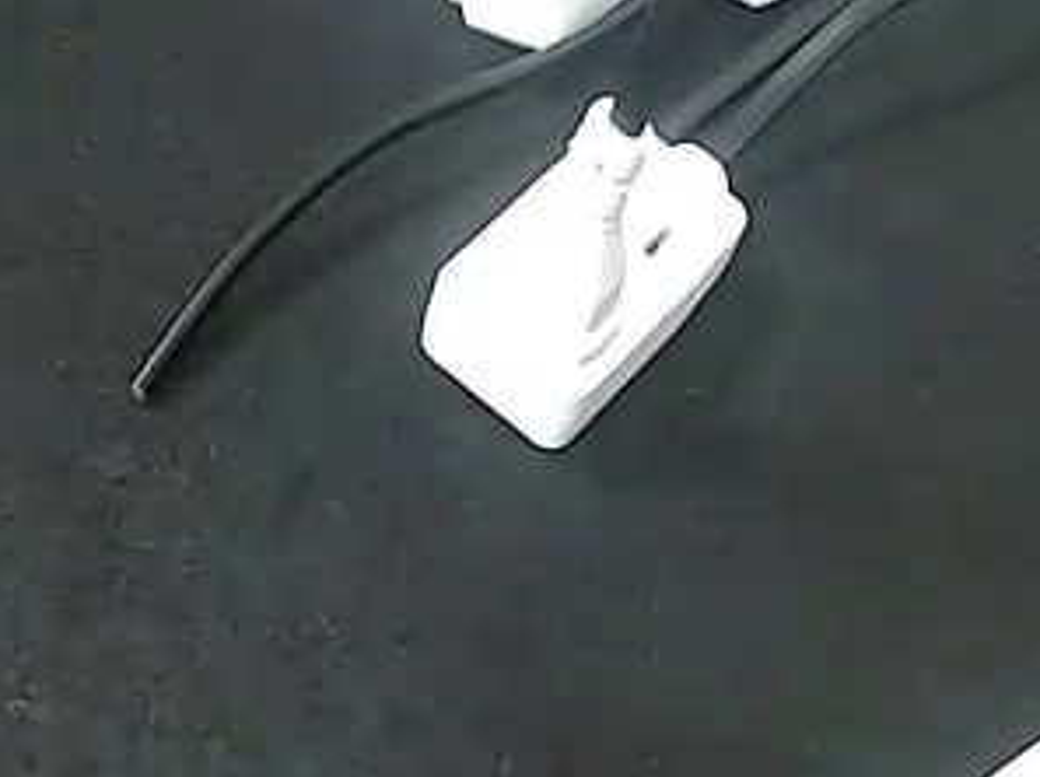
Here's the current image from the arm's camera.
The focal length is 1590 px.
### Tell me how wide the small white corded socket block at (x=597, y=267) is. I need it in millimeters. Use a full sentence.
The small white corded socket block at (x=597, y=267) is roughly 32mm across.

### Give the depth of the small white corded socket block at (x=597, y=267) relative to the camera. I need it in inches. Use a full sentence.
Seen from the camera, the small white corded socket block at (x=597, y=267) lies at a depth of 8.9in.

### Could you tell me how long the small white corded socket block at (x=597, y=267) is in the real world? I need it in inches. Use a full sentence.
From one end to the other, the small white corded socket block at (x=597, y=267) is roughly 2.2in.

